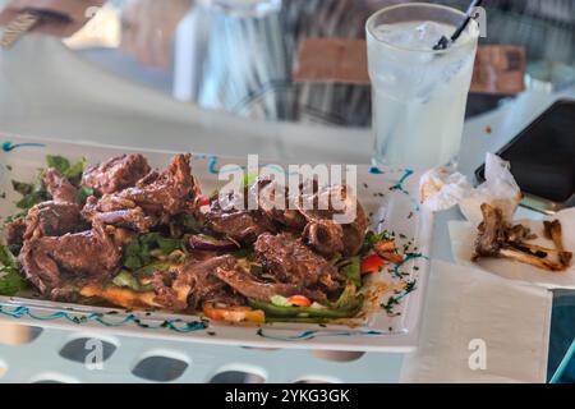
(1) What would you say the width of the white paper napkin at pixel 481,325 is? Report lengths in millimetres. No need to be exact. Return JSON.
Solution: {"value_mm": 90}
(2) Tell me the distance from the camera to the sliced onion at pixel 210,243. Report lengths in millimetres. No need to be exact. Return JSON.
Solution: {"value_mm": 942}
